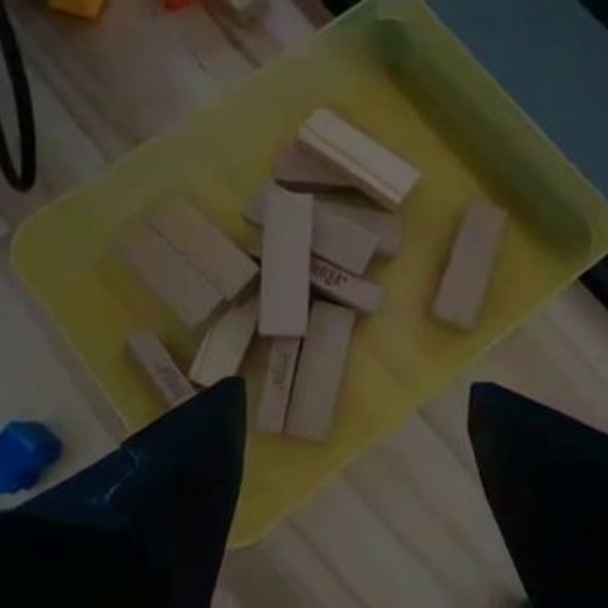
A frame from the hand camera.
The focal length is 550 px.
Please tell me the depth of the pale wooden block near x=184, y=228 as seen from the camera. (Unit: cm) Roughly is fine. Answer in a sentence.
Measured from the camera, the pale wooden block near x=184, y=228 is 31 cm away.
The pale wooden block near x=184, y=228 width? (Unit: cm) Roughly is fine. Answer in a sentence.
The width of the pale wooden block near x=184, y=228 is 2 cm.
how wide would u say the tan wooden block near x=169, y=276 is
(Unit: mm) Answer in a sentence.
A grasp on the tan wooden block near x=169, y=276 requires a jaw opening of about 23 mm.
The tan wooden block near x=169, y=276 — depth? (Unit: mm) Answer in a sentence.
The camera is separated from the tan wooden block near x=169, y=276 by 303 mm.
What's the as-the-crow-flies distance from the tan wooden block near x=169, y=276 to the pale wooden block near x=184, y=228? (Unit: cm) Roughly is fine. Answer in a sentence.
From the tan wooden block near x=169, y=276 to the pale wooden block near x=184, y=228 it is 3 cm.
